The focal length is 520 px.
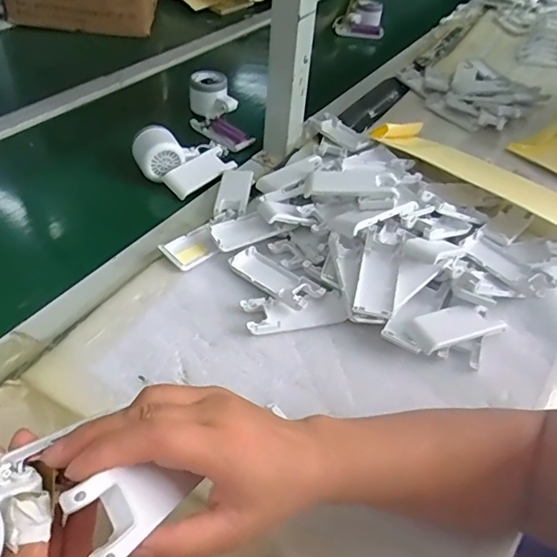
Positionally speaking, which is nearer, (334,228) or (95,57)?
(334,228)

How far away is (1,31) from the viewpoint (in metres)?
1.00

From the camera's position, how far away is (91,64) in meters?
1.08

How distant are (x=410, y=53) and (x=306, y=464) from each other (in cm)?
96.2

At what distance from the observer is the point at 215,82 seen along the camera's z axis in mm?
800

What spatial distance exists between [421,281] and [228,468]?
315mm

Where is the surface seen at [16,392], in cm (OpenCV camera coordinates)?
(-21.9, 9.5, 43.4)

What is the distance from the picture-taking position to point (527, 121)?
0.88 meters

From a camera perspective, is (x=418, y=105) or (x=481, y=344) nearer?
(x=481, y=344)

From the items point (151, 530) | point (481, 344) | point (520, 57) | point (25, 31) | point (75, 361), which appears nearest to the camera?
point (151, 530)

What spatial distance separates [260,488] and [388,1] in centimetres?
169.2

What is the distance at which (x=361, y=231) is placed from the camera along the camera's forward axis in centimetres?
55.1

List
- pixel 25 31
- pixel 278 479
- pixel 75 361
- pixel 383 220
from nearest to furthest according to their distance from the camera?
pixel 278 479
pixel 75 361
pixel 383 220
pixel 25 31

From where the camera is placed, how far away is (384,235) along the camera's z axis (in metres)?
0.55

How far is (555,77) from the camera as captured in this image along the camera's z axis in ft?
3.47

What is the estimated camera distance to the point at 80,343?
1.536 ft

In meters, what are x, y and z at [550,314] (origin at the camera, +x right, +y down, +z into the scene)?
(0.278, 0.037, 0.532)

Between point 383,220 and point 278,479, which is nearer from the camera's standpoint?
point 278,479

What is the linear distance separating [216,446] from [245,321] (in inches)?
10.12

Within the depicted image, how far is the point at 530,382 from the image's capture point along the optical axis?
0.49 metres

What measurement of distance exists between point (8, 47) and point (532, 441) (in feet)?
3.68

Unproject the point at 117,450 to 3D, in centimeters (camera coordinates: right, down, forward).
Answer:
(-7.5, 8.0, 24.0)

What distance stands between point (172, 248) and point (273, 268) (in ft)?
0.37
